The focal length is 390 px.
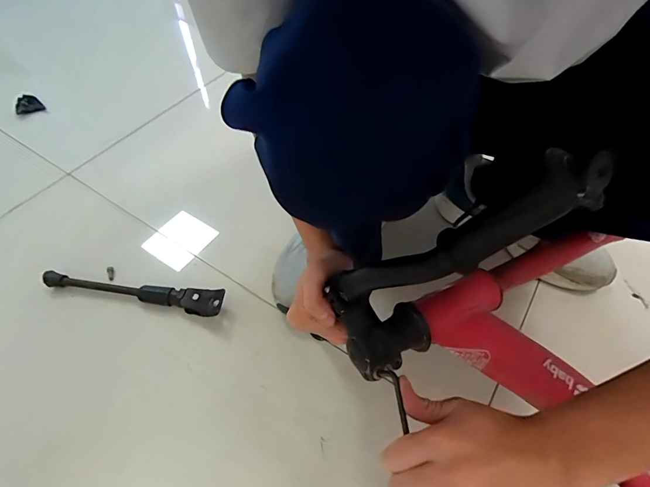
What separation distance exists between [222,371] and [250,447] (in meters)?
0.101

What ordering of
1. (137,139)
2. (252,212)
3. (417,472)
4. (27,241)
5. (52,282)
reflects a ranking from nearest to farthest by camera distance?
(417,472), (52,282), (27,241), (137,139), (252,212)

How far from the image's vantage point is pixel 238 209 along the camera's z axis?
115.2cm

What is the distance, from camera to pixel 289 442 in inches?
18.36

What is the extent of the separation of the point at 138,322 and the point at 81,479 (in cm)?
19.0

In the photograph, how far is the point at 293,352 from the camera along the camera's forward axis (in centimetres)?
52.9

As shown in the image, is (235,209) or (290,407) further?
(235,209)

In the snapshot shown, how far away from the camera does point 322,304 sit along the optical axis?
1.135 feet

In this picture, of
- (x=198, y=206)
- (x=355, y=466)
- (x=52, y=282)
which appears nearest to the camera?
(x=355, y=466)

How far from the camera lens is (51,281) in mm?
577

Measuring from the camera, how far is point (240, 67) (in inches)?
13.85

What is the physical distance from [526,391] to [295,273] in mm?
307

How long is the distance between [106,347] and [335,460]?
0.339 m

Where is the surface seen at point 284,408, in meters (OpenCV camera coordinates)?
(-0.051, 0.206, 0.490)

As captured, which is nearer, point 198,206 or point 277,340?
point 277,340

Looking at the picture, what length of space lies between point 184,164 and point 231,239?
0.840 ft

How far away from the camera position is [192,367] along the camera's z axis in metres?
0.516

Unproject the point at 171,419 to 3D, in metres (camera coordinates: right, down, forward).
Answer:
(-0.189, 0.217, 0.481)

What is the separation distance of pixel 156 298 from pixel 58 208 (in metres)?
0.319

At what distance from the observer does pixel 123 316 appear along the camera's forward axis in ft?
1.820

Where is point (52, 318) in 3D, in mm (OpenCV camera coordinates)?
(-387, 106, 556)

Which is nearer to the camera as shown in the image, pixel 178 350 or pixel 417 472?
pixel 417 472

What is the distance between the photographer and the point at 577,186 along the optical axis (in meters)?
0.182
